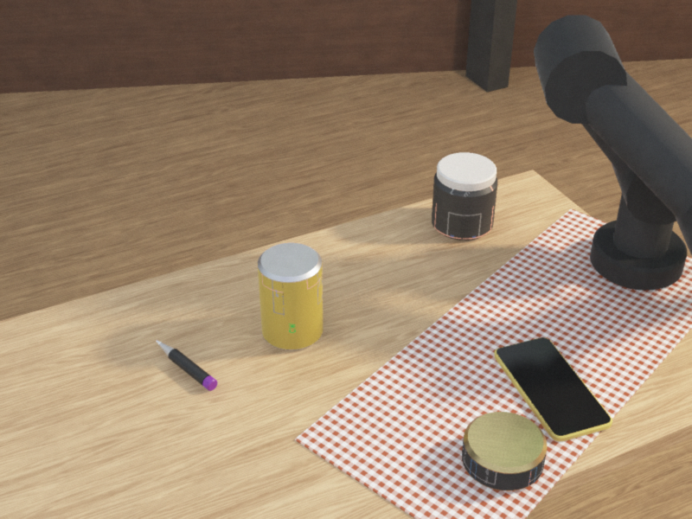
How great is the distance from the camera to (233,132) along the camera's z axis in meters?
3.437

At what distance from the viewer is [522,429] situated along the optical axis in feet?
3.381

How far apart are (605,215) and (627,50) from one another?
1110 millimetres

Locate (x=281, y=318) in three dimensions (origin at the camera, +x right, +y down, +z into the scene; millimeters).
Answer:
(-74, 68, 1151)

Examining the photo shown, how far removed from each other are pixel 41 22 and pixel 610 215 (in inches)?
81.35

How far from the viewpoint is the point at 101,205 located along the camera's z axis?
10.083 ft

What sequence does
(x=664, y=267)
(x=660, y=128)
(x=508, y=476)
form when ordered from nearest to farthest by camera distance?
(x=508, y=476) < (x=660, y=128) < (x=664, y=267)

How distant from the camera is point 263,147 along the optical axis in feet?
11.012

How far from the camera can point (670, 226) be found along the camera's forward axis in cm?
125.3

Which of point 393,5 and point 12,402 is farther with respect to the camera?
point 393,5

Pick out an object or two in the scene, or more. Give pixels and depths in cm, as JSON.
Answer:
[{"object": "jar", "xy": [464, 196], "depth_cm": 131.5}, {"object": "marker", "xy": [189, 367], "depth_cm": 114.0}]

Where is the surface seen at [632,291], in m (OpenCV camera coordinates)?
(0.365, 0.040, 1.272)

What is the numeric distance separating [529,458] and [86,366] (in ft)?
1.698

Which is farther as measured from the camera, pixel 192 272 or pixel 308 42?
pixel 308 42

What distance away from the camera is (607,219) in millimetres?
3013

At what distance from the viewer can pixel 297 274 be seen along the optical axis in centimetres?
112.1

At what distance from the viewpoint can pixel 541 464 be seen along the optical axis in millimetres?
1005

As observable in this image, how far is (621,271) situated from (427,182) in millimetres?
1935
